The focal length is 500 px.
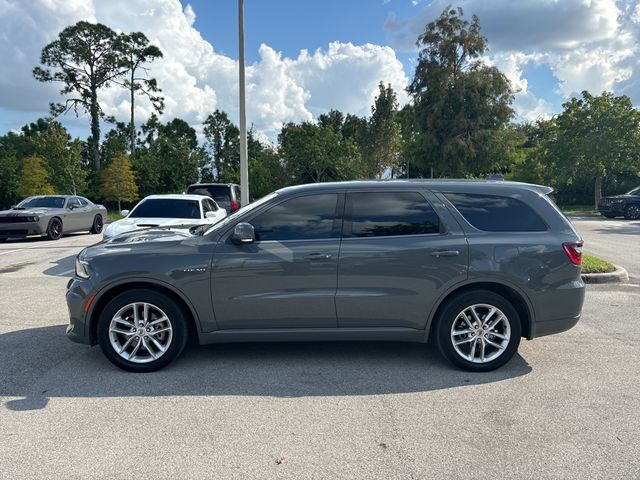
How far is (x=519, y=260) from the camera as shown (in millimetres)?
4555

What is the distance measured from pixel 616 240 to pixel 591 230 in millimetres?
3678

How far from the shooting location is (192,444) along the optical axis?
10.9ft

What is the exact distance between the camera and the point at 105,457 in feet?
10.4

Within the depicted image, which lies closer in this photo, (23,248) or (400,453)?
(400,453)

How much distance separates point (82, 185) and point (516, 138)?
97.3ft

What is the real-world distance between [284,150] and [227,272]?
33233mm

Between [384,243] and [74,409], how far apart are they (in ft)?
9.49

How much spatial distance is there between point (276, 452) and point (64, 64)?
45.4m

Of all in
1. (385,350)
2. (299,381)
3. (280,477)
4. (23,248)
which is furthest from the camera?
(23,248)

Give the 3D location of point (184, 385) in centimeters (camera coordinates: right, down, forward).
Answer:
(-117, 126, 429)

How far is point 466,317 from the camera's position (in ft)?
15.1

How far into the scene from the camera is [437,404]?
392cm

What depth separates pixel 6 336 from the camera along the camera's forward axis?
18.5 ft

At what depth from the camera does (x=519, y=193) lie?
480cm

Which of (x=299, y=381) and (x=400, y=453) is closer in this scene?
(x=400, y=453)

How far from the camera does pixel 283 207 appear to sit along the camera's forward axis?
4.69m

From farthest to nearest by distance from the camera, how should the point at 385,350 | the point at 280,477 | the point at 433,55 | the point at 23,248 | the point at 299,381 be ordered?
1. the point at 433,55
2. the point at 23,248
3. the point at 385,350
4. the point at 299,381
5. the point at 280,477

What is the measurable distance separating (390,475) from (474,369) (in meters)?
1.92

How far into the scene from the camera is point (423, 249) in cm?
453

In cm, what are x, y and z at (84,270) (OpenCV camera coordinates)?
(-218, 28, 459)

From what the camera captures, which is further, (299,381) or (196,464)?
(299,381)

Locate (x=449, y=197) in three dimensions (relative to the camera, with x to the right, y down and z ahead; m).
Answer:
(1.25, -0.41, 4.77)
